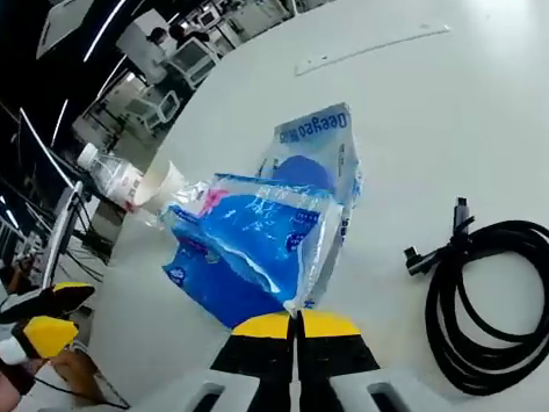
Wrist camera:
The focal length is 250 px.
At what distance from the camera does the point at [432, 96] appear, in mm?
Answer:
Approx. 205 mm
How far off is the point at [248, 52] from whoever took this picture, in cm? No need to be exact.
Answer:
Approx. 72 cm
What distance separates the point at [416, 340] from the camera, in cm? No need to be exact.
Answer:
Approx. 12 cm
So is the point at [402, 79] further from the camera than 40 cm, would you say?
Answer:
No
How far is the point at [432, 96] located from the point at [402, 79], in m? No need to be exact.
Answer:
Approx. 0.06 m
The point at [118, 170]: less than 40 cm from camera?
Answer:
Yes
